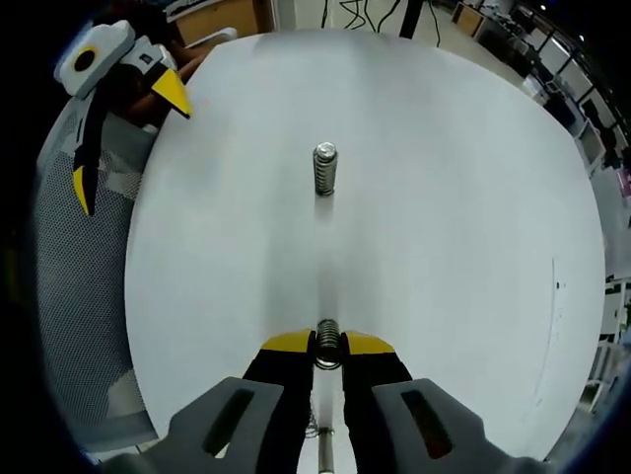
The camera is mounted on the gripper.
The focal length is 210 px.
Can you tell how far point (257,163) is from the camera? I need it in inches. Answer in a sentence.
The distance from the camera to point (257,163) is 6.9 inches.
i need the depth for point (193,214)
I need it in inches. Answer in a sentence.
The distance from the camera to point (193,214) is 6.5 inches.
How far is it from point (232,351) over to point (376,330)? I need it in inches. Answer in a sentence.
A string stretched from point (232,351) to point (376,330) would measure 4.7 inches.
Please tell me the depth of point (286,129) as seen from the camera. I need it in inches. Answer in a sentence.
Seen from the camera, point (286,129) lies at a depth of 7.2 inches.
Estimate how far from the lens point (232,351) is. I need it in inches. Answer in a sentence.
The z-distance from the camera to point (232,351) is 5.7 inches.
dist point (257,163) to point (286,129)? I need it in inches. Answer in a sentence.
Going straight from point (257,163) to point (286,129) covers 1.8 inches.
